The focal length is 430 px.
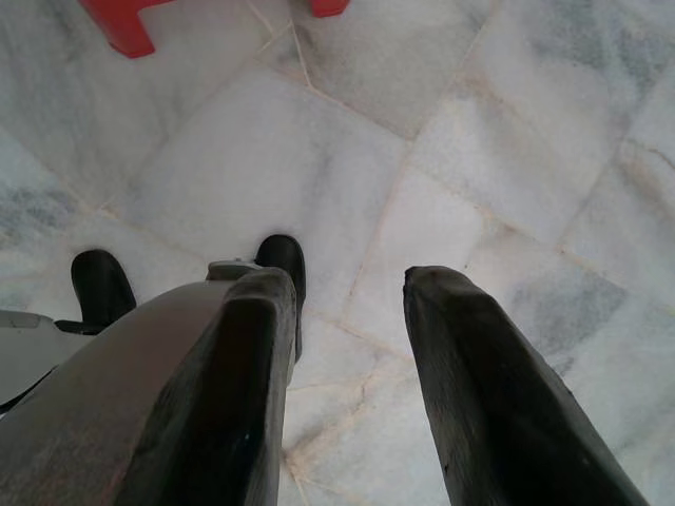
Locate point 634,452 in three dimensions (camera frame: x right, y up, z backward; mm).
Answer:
(487, -331, -683)

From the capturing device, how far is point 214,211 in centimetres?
61.1

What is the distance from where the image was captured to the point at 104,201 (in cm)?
60.2

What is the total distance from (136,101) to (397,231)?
16.27 inches

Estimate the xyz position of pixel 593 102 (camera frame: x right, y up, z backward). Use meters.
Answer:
(0.391, 0.221, -0.635)

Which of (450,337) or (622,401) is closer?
(450,337)

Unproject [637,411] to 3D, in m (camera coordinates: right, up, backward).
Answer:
(0.489, -0.263, -0.678)

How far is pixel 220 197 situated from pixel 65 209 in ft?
0.720

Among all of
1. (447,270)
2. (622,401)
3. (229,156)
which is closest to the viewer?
(447,270)

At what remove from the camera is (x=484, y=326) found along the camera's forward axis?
6.7 cm

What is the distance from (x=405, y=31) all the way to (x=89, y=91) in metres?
0.454

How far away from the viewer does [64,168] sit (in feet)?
1.955

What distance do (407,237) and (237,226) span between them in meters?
0.250

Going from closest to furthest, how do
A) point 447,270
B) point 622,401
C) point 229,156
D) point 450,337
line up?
point 450,337, point 447,270, point 229,156, point 622,401

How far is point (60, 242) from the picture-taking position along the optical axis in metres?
0.605

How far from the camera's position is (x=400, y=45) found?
608mm

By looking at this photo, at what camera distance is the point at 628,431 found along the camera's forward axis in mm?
680

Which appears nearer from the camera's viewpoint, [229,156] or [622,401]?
[229,156]

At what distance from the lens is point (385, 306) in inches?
25.07

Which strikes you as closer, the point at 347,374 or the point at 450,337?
the point at 450,337

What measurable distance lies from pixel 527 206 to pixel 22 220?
29.07 inches

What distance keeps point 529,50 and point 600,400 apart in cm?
55.8

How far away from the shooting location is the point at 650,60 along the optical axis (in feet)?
2.082
